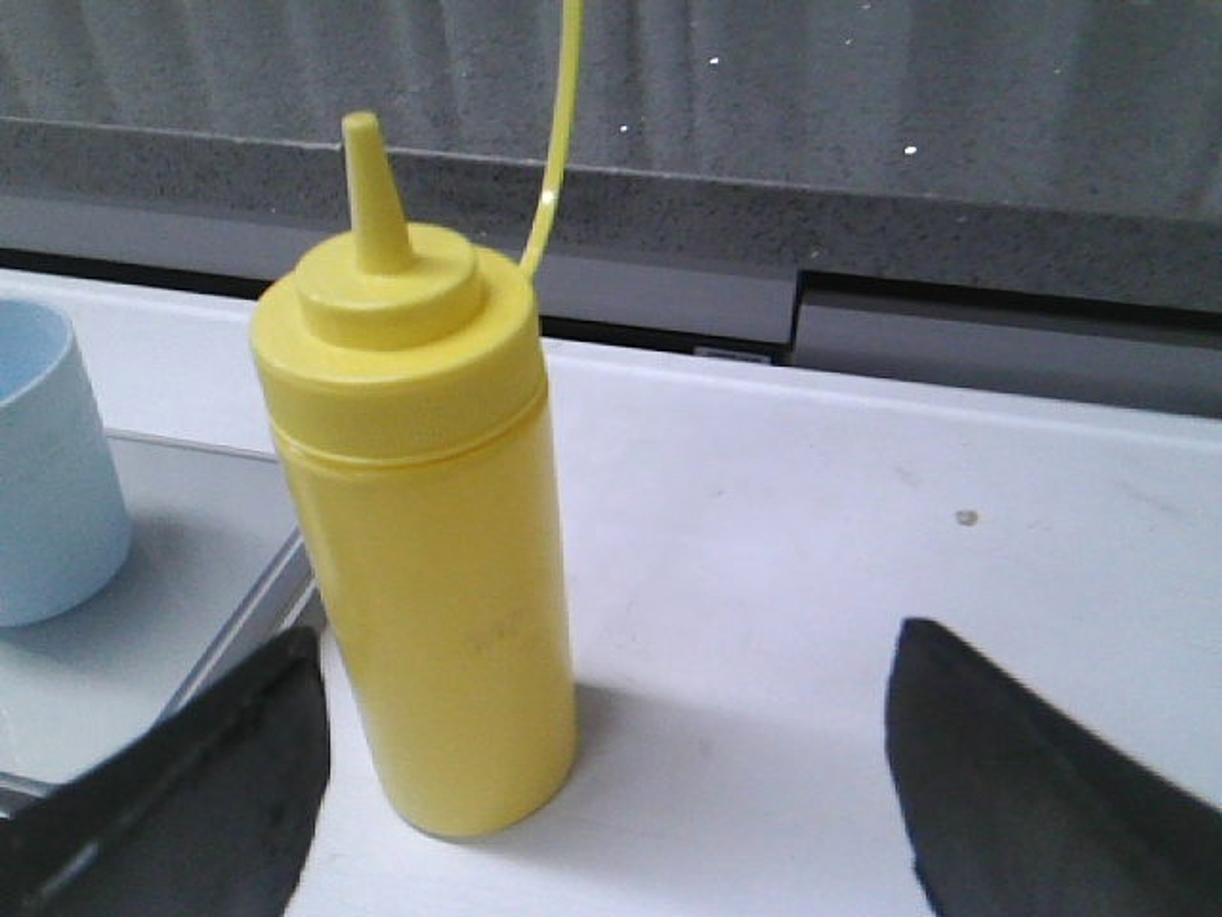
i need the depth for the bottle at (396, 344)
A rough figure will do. 19 centimetres
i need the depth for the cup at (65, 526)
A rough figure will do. 28 centimetres
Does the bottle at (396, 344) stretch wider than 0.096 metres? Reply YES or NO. NO
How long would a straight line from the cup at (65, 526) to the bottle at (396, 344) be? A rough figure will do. 16 centimetres
